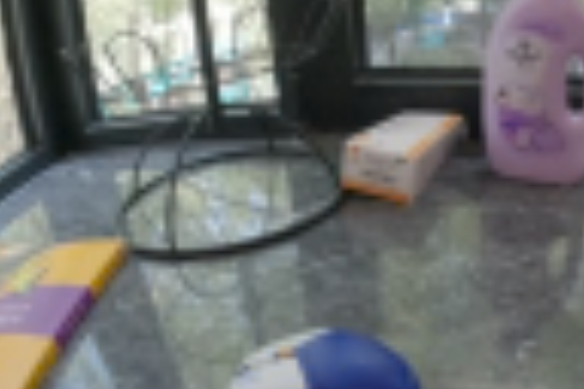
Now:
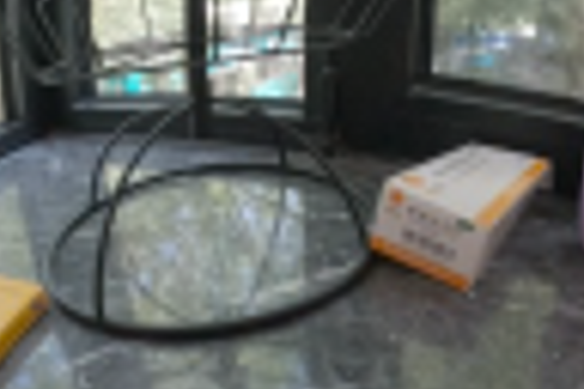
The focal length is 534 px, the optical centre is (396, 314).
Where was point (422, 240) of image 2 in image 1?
[375, 174]
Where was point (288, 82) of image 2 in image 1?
[263, 87]
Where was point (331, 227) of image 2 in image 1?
[313, 181]
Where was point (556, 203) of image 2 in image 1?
[474, 145]
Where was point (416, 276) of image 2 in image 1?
[375, 200]
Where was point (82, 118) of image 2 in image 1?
[93, 139]
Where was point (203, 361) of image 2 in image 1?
[247, 262]
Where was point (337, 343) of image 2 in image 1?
[329, 241]
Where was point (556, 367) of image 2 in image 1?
[469, 236]
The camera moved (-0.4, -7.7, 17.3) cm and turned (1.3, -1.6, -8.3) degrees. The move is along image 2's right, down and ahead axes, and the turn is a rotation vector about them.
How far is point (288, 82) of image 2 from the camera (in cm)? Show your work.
Same point in image 1: (263, 87)
Lens distortion: too large to triangulate
Depth ≈ 54.6 cm
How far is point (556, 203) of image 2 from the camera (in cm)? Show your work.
Same point in image 1: (474, 145)
Lens distortion: too large to triangulate
Depth ≈ 48.1 cm
